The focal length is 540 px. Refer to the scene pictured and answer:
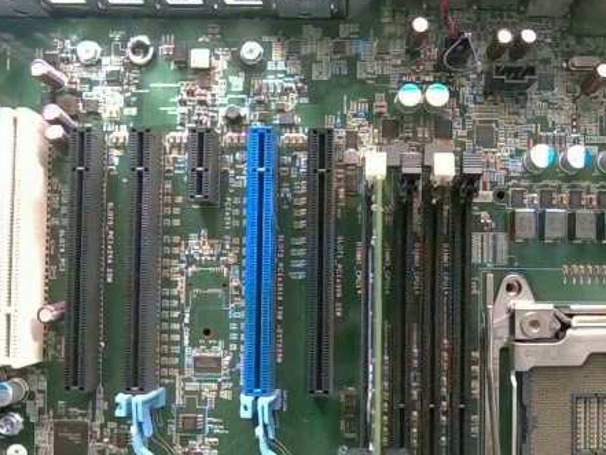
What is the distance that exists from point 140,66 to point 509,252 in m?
0.148

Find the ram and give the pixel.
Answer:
(378,312)

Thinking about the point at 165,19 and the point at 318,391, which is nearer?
the point at 318,391

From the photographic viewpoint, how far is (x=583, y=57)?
0.187m

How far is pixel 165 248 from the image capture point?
0.197 meters

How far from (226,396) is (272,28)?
13.3 centimetres

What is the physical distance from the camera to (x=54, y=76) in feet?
0.649

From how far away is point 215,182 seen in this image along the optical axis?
19.0 centimetres

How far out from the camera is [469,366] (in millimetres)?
181

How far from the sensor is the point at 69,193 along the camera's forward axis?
194 mm

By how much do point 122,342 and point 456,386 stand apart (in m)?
0.118

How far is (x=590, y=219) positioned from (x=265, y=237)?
111mm

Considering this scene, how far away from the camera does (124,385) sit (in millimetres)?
187

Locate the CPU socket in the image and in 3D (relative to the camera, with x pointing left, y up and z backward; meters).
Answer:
[595,408], at (-0.101, -0.063, -0.175)

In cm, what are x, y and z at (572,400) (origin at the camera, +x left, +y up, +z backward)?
(-9.3, -6.0, -17.6)

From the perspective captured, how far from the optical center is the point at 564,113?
18.9 cm

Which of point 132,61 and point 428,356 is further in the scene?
point 132,61

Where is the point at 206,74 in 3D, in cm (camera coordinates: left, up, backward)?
(3.4, 5.4, -20.1)
